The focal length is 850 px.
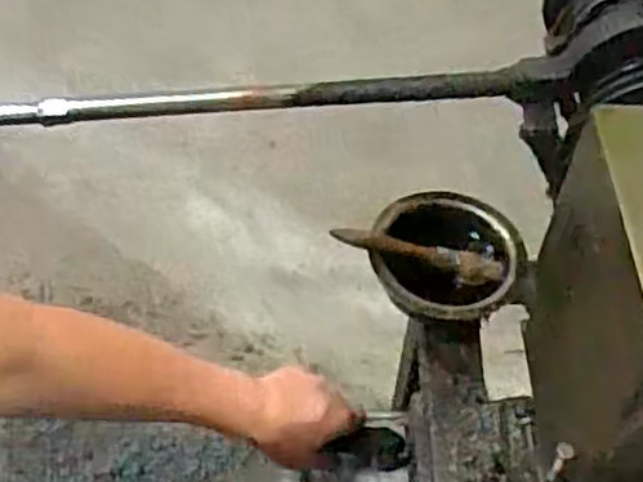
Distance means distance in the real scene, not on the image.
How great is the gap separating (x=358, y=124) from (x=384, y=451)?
1.207 meters

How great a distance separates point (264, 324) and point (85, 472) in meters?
0.437

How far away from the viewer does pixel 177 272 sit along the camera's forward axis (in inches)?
70.01

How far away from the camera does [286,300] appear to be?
1.681 m

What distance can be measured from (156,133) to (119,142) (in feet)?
0.327

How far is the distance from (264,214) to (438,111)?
419 millimetres

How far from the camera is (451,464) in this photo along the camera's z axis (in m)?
0.684

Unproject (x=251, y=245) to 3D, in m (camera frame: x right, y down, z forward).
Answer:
(-0.142, 0.009, 1.749)

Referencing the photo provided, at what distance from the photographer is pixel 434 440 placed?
69.7 cm

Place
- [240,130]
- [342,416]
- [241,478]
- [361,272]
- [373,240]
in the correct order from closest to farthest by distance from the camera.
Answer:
[342,416] → [373,240] → [241,478] → [361,272] → [240,130]

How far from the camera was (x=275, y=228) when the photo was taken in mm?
1746

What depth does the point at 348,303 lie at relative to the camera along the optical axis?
5.333ft

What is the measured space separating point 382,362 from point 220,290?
38.8 centimetres

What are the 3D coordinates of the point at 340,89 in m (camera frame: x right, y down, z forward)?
(0.014, -0.112, 0.628)

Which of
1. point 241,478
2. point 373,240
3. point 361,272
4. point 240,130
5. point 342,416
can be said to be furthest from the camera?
point 240,130

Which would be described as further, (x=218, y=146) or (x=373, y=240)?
(x=218, y=146)

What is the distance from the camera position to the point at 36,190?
1.930 m

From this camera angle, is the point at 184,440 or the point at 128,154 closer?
the point at 184,440

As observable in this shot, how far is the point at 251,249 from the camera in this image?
1.742m

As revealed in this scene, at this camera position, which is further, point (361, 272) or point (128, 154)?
point (128, 154)

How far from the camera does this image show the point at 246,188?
6.100 ft

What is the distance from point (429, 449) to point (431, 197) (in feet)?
0.725

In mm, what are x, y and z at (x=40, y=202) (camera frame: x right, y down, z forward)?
(-623, -84, 1914)
